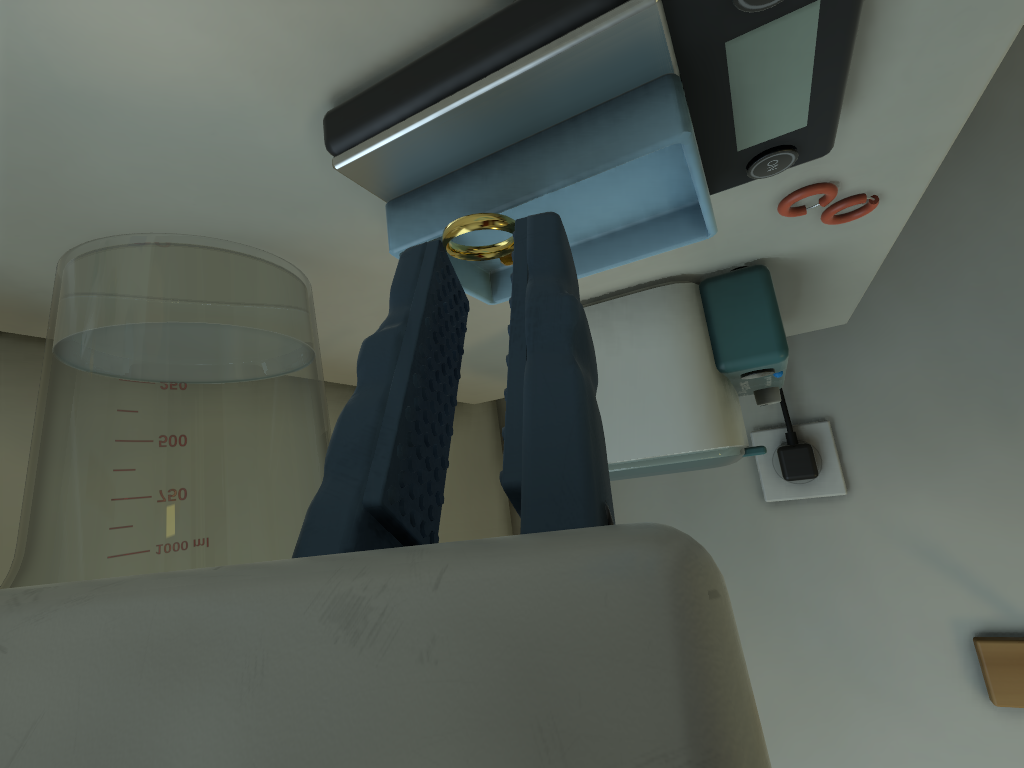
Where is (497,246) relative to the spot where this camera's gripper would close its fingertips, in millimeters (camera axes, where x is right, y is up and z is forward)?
(-7, 4, 6)

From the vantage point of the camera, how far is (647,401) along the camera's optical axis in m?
0.307

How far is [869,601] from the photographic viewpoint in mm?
550

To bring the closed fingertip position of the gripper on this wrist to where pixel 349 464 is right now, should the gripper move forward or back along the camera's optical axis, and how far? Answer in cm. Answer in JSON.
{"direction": "back", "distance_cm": 4.7}

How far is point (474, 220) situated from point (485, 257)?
0.019 meters

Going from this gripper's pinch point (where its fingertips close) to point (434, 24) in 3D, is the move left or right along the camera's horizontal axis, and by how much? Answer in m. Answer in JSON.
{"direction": "left", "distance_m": 0.022}

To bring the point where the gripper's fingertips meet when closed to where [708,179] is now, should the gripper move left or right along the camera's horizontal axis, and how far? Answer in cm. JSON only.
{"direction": "right", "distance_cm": 6.7}

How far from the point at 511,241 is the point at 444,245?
18 mm

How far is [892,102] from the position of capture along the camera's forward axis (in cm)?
17.8

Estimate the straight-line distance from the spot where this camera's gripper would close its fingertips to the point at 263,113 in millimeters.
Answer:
88

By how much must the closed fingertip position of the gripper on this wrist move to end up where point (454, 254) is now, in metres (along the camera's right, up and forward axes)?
(-0.018, 0.001, 0.002)

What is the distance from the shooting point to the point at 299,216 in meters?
0.199

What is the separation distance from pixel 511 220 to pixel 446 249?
18 mm

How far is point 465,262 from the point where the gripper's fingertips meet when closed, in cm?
7.0

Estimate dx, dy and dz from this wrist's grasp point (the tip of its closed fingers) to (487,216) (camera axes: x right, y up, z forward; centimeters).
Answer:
(-0.9, 0.6, -1.2)

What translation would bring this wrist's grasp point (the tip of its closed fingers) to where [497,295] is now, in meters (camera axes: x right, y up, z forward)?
(-0.009, 0.003, 0.079)

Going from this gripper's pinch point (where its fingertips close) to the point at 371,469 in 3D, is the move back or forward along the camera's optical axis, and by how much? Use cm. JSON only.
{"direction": "back", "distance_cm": 4.8}

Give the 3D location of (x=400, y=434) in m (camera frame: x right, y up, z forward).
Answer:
(-0.020, -0.009, 0.090)

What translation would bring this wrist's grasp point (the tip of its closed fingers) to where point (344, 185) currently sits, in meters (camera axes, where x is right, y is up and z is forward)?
(-0.064, 0.038, 0.051)

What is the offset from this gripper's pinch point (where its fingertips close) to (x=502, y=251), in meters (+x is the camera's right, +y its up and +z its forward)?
(-0.006, 0.002, 0.005)
